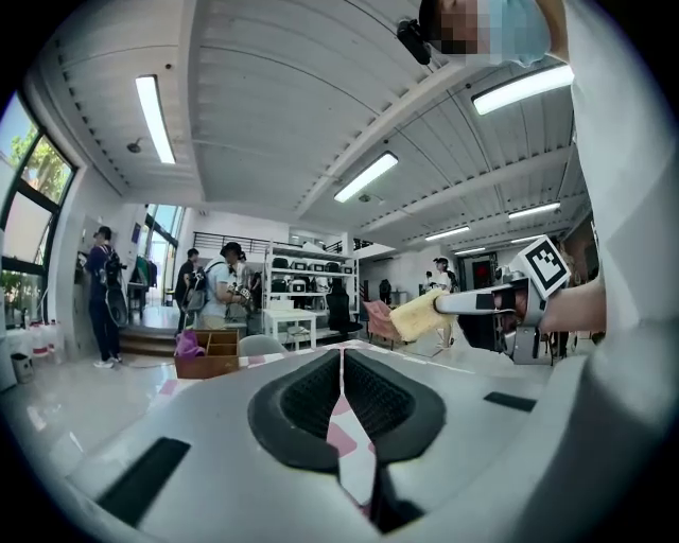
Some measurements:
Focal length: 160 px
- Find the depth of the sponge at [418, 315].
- 0.21 m
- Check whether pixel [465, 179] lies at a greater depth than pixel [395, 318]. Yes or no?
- Yes
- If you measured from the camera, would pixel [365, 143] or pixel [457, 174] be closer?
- Pixel [365, 143]
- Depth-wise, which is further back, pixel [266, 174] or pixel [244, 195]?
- Pixel [244, 195]
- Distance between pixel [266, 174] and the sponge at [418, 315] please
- 2.93 m
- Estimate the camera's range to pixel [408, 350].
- 2.52 m
